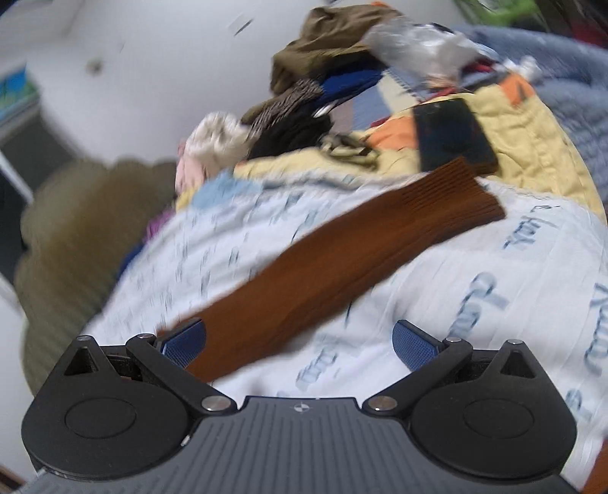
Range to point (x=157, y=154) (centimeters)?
~203.8 cm.
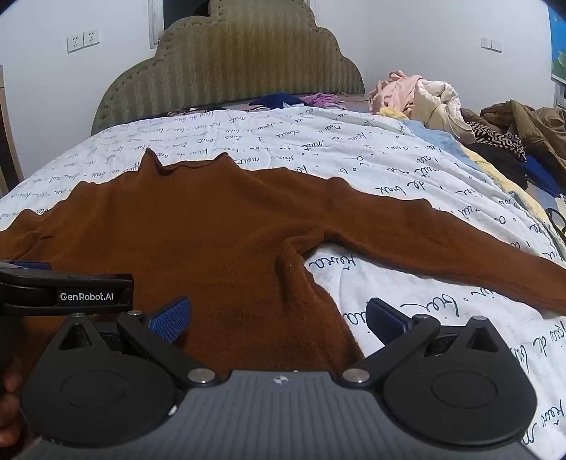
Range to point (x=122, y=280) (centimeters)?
~14.7 cm.
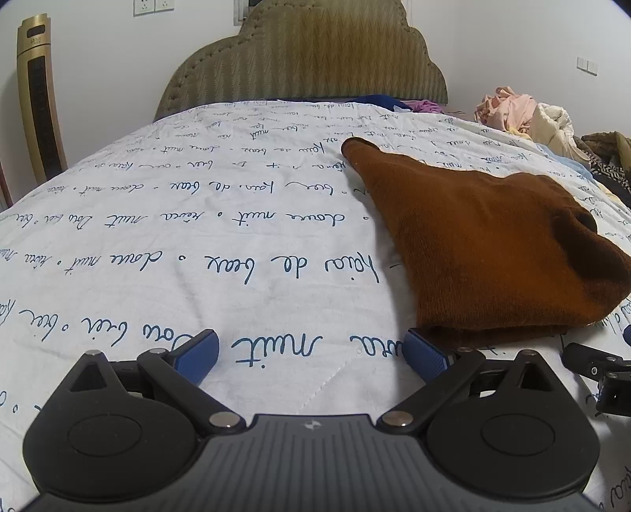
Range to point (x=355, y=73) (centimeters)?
~140.6 cm.
